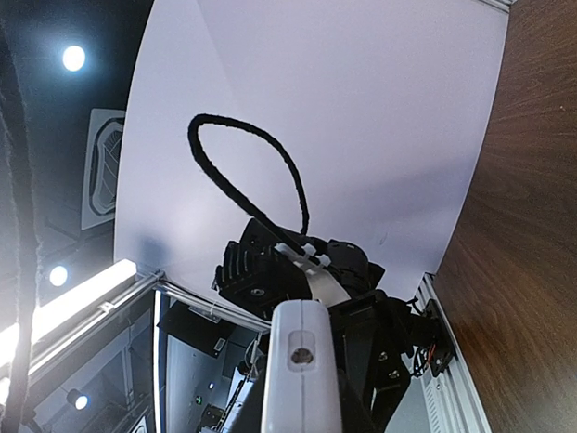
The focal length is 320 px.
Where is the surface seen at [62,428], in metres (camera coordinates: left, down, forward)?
(2.489, 2.314, 2.276)

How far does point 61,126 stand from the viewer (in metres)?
1.67

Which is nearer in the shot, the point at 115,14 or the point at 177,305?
the point at 177,305

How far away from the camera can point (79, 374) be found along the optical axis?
2.60 m

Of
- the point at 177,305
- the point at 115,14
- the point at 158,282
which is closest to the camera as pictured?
the point at 158,282

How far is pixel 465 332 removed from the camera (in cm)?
44.4

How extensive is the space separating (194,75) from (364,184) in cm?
50.8

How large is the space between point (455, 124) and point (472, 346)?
19.03 inches

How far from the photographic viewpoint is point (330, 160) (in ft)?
2.35

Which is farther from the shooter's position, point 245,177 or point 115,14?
point 115,14

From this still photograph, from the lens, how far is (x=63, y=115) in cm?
165.3

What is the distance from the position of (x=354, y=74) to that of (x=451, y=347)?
1.961 feet

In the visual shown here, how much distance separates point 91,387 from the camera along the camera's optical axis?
2.77 m

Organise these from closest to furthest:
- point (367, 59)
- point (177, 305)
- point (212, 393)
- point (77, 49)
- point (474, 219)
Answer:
point (474, 219)
point (367, 59)
point (177, 305)
point (77, 49)
point (212, 393)

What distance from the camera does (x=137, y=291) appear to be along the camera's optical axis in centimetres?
78.0

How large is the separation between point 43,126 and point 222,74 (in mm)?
1656

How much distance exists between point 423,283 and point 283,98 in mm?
563

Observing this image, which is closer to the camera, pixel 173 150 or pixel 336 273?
pixel 336 273

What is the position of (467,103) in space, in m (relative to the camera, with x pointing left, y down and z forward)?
(-0.412, -0.261, 0.615)

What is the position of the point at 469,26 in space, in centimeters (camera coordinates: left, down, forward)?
(-43.0, -45.4, 56.9)

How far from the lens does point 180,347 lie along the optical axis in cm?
396.7

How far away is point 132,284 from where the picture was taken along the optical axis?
0.80 m

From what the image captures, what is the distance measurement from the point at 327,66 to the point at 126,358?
403.4 cm
